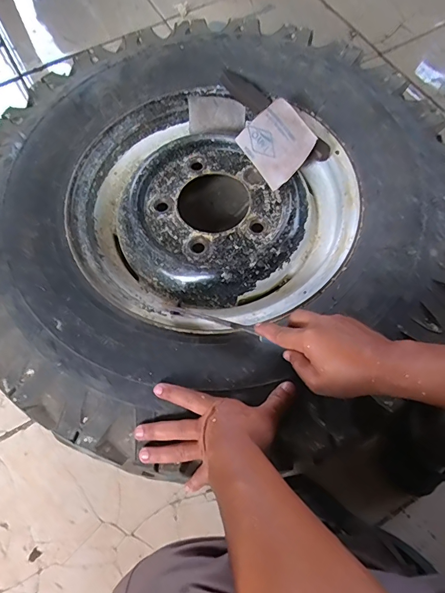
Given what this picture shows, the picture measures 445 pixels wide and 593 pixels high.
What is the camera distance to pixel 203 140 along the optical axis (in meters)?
0.661

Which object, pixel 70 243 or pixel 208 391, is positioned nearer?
pixel 208 391

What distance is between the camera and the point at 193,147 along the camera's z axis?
66.3 cm

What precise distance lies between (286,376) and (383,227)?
0.839 ft

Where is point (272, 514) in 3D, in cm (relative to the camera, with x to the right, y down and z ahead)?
(3.3, 14.3, 25.9)

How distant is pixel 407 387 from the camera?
13.58 inches

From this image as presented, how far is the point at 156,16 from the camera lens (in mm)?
1064

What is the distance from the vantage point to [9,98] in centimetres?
94.6

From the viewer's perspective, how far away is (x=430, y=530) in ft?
1.890

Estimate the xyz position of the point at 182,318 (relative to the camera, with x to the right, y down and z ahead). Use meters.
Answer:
(-0.054, 0.030, 0.538)

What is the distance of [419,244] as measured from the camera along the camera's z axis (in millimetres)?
519

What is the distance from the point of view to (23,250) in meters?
0.538

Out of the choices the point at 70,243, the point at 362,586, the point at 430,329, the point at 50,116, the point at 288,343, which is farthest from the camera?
the point at 50,116

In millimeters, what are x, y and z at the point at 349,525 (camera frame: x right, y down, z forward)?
(163, 295, 507)

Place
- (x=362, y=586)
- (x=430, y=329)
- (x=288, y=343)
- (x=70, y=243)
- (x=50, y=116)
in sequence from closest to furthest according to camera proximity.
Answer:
(x=362, y=586)
(x=288, y=343)
(x=430, y=329)
(x=70, y=243)
(x=50, y=116)

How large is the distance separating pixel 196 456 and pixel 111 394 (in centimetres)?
12.2

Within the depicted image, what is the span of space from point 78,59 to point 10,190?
0.314 meters

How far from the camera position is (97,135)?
25.77 inches

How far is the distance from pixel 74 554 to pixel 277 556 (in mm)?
487

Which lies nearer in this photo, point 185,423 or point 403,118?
point 185,423

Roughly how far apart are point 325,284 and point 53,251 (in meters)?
0.382

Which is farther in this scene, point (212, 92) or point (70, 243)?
point (212, 92)

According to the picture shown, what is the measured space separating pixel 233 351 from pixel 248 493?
0.215 meters
